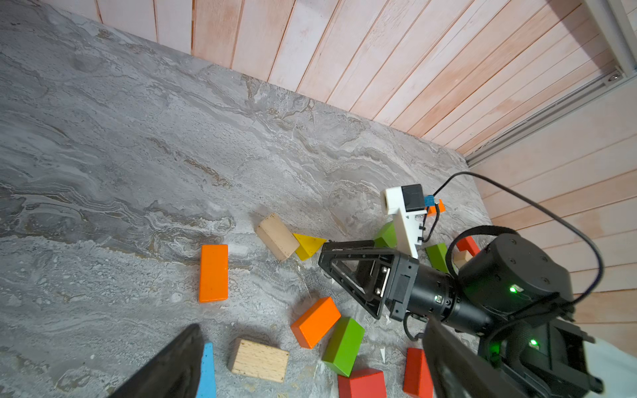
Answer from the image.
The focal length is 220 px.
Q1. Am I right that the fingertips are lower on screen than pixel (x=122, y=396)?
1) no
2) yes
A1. 1) no

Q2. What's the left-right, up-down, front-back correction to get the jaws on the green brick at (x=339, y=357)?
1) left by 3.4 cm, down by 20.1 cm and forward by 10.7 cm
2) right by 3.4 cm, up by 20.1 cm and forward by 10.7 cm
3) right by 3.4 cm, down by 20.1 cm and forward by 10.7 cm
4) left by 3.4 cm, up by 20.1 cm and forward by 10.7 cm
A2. 3) right by 3.4 cm, down by 20.1 cm and forward by 10.7 cm

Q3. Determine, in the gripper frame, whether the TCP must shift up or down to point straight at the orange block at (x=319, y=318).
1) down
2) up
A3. 1) down

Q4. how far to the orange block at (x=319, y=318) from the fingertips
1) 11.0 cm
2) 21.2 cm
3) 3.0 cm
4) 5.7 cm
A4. 2) 21.2 cm

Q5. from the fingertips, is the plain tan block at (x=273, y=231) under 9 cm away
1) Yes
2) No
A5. 2) No

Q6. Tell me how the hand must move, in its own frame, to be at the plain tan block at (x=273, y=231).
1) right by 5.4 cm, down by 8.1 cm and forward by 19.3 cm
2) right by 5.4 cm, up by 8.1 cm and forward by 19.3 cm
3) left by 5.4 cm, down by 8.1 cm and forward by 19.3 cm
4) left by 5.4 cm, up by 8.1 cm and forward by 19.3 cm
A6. 3) left by 5.4 cm, down by 8.1 cm and forward by 19.3 cm

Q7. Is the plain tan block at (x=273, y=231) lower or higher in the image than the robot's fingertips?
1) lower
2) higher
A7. 2) higher

